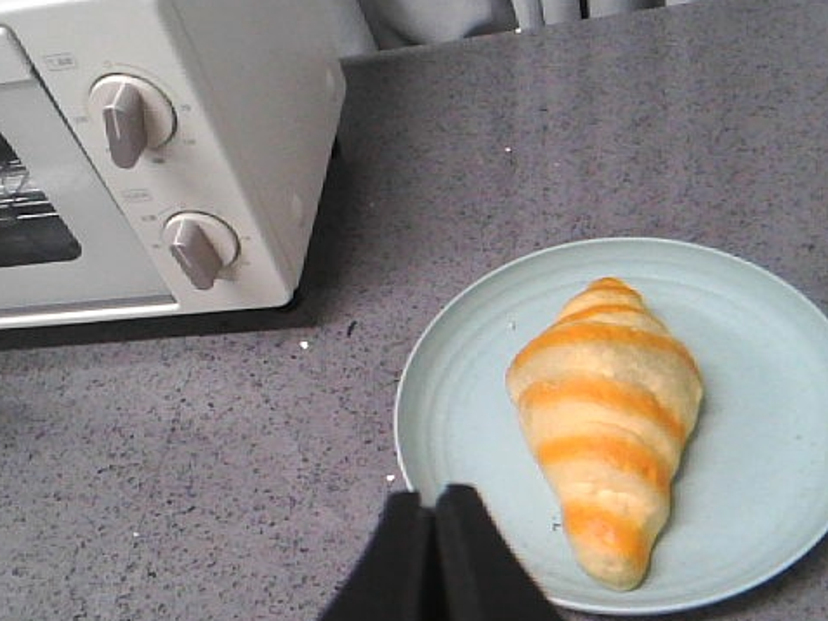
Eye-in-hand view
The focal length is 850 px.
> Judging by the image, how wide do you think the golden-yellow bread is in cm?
7.6 cm
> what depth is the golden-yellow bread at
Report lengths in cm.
35.2 cm
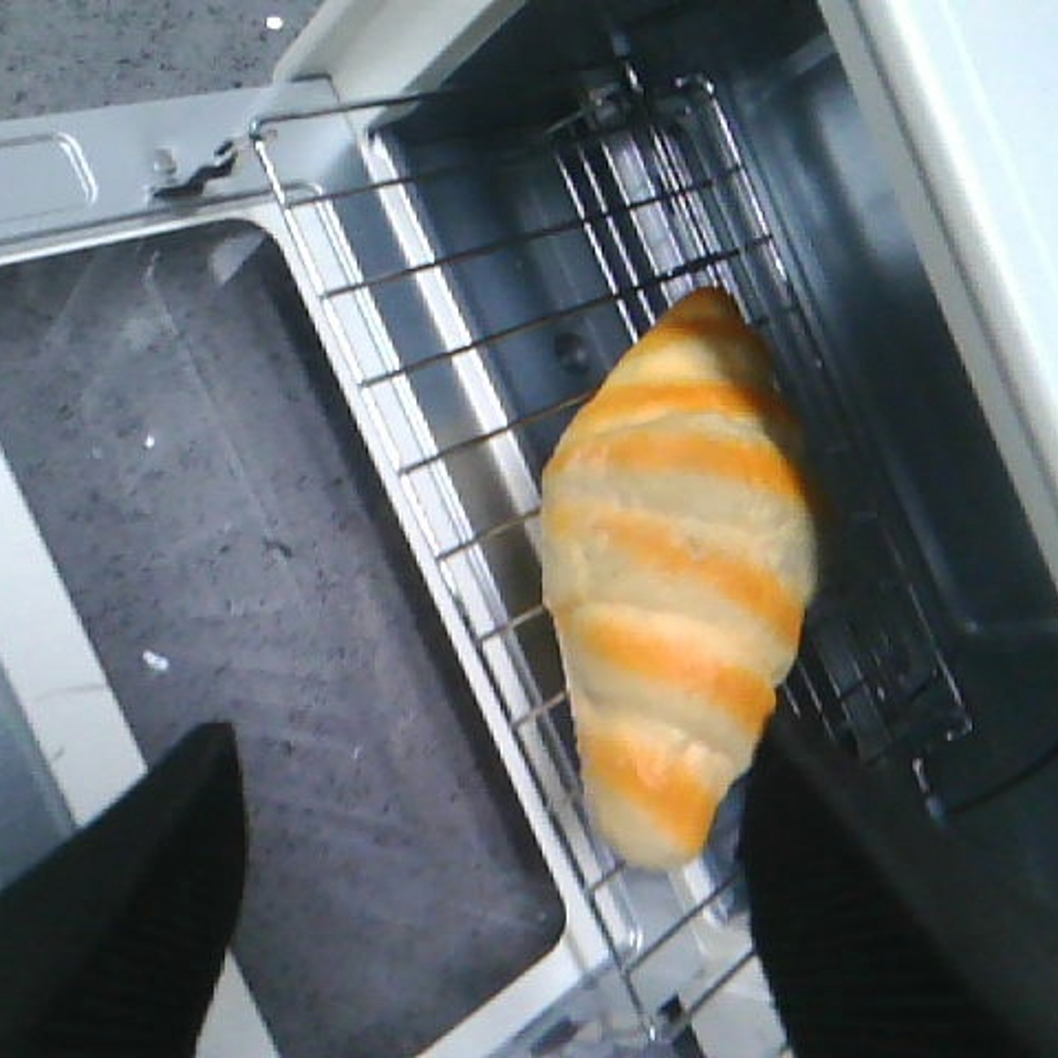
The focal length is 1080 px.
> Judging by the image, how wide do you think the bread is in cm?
7.0 cm
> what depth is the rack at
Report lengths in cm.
38.7 cm
